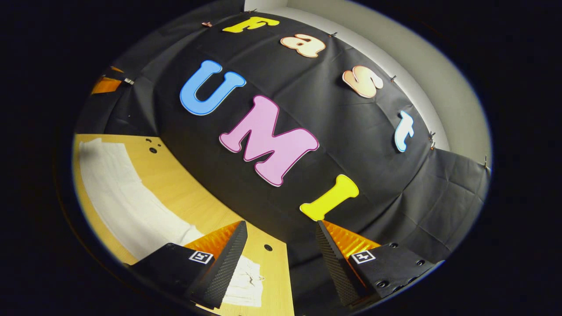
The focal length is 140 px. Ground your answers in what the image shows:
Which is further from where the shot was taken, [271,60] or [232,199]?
[232,199]

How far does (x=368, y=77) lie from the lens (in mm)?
522

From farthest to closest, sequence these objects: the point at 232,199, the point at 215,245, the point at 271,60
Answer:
1. the point at 232,199
2. the point at 271,60
3. the point at 215,245

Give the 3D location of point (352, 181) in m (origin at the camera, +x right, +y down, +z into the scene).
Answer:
(0.344, 0.108, 0.619)

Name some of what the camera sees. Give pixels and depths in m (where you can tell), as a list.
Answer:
- trousers (127, 197)
- table (193, 202): 0.566 m

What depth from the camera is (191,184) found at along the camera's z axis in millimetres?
660

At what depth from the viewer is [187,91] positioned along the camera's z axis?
530 millimetres

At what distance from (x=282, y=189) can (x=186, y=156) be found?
1.954 feet

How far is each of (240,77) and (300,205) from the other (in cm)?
78.7

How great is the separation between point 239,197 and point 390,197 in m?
0.879

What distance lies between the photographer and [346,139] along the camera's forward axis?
23.13 inches

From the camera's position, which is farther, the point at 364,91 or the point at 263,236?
the point at 263,236

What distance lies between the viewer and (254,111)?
0.591m

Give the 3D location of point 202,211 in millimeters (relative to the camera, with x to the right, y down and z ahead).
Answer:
(-383, 271, 557)

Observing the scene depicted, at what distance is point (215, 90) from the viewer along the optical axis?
1.839 ft

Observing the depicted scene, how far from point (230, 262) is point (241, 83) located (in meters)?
0.726

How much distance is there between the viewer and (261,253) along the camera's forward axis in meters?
0.567

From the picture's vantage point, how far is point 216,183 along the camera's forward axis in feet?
2.341
